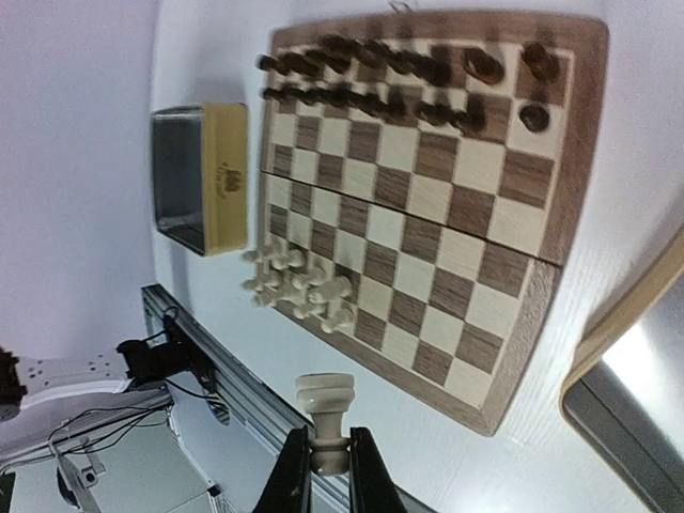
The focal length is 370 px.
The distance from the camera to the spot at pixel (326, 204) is 0.30 m.
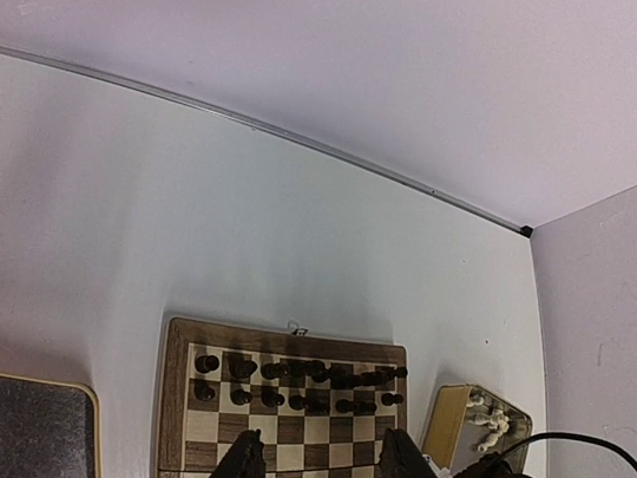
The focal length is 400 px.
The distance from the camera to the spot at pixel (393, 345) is 0.51 m.
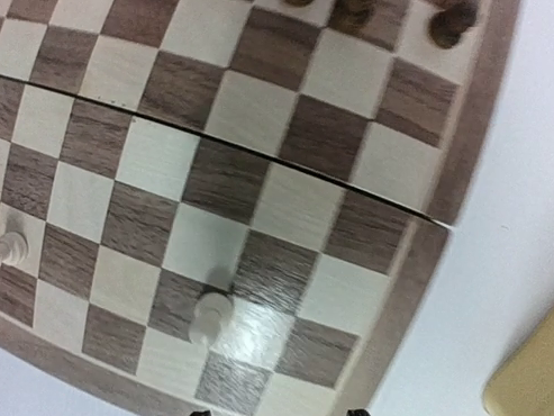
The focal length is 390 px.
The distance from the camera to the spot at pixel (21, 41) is 0.15 m.
